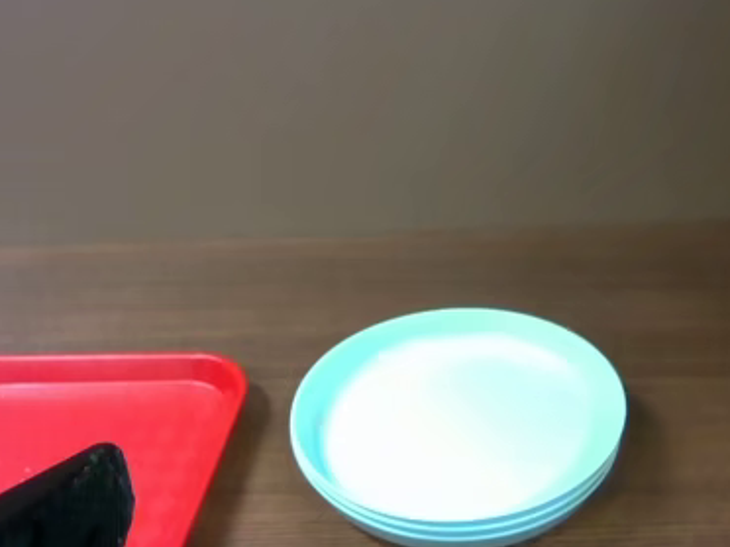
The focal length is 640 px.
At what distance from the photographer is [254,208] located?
62.2cm

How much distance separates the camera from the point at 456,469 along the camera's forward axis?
0.341 meters

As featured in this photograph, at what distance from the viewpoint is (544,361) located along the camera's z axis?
15.89 inches

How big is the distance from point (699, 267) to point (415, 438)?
308mm

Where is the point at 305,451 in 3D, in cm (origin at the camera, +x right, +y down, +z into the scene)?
(-3.0, 9.3, 34.2)

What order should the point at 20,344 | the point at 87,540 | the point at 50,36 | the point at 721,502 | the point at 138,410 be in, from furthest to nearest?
the point at 50,36 → the point at 20,344 → the point at 138,410 → the point at 721,502 → the point at 87,540

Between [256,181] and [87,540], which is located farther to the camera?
[256,181]

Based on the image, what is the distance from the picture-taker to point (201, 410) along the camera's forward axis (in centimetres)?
40.8

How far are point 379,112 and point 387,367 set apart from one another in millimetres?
252

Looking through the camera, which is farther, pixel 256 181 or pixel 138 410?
pixel 256 181

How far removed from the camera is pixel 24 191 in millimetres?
638

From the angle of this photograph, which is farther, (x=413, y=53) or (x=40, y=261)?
(x=40, y=261)

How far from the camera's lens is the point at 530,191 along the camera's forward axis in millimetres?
585

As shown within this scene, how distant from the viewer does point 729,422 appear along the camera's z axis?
0.354 m

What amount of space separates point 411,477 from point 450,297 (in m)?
0.195

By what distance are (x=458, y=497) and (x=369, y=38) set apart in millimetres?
379

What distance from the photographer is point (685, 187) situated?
0.567 m

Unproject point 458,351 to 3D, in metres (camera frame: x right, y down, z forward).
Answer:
(0.064, 0.052, 0.427)

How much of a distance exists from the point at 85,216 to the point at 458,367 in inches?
16.44

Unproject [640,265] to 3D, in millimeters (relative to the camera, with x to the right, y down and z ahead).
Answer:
(236, -6, 522)

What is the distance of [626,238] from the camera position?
22.37 inches

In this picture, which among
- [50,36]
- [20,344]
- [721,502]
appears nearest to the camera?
[721,502]

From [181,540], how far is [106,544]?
0.791ft
